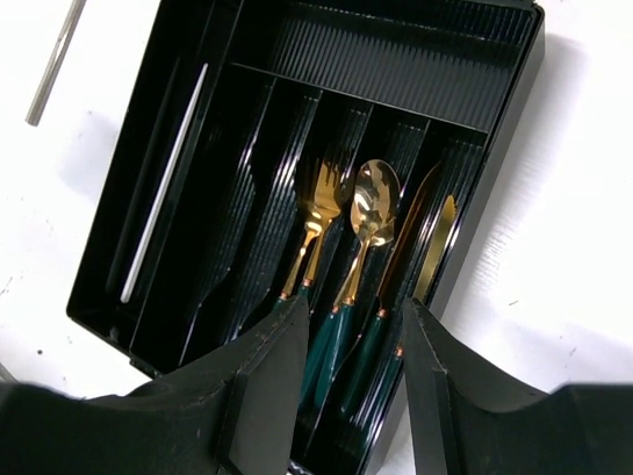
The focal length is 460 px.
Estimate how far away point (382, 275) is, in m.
0.319
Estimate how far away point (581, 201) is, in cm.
29.0
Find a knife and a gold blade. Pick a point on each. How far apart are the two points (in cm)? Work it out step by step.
Knife: pixel (390, 281), depth ≈ 32.4 cm
Gold blade: pixel (403, 243), depth ≈ 32.2 cm
Difference in the image plane ≈ 2.9 cm
Depth difference = 32.4 - 32.2 = 0.2 cm
Straight-line distance = √(difference in the image plane² + depth difference²) = √(2.9² + 0.2²) = 2.9 cm
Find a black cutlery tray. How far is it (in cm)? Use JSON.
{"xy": [346, 69], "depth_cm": 35.2}
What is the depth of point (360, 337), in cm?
32.6
